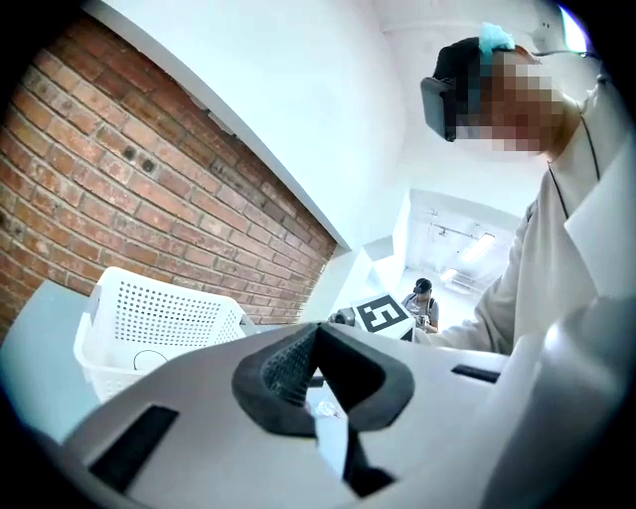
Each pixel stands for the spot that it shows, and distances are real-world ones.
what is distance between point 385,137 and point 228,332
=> About 143.9 cm
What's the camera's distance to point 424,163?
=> About 106.4 cm
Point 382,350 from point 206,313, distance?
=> About 48.5 cm
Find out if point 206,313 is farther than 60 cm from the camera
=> No
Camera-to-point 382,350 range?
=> About 6.7 cm
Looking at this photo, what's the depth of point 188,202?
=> About 36.7 cm
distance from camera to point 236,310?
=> About 39.6 cm
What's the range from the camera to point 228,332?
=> About 37.8 cm
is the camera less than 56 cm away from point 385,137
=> No
